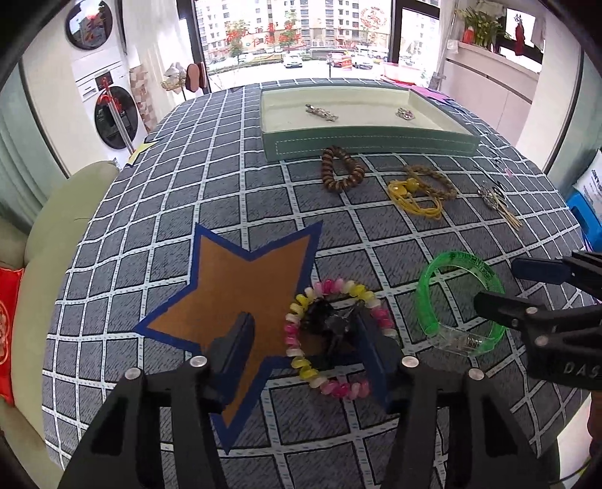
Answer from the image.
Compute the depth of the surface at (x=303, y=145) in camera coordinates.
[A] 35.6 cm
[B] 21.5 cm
B
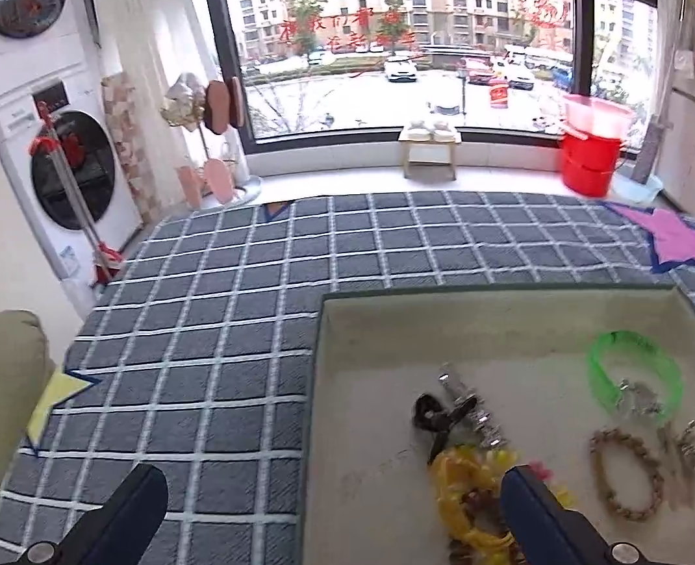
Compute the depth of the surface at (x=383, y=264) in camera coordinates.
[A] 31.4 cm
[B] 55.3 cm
A
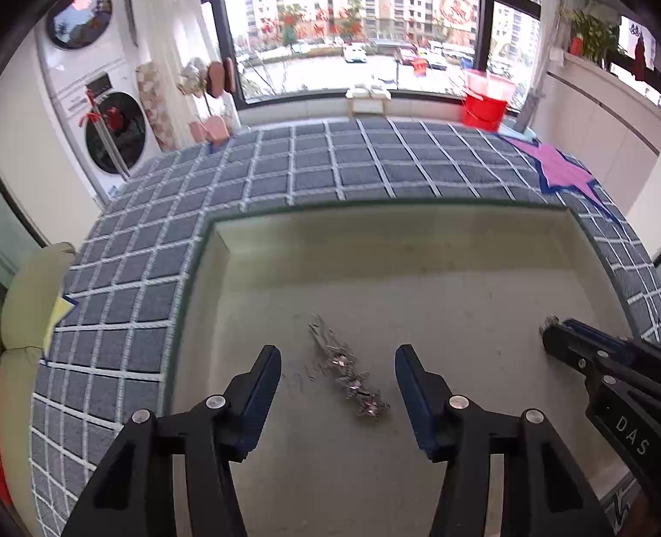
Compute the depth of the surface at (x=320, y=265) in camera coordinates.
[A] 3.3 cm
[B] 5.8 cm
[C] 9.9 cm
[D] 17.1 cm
D
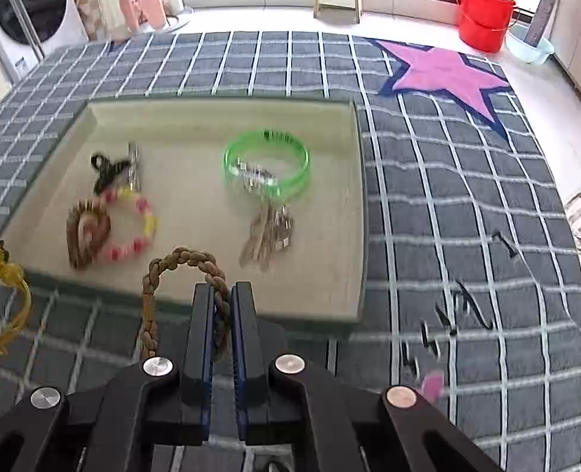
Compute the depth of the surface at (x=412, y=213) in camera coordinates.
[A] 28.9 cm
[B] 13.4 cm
A
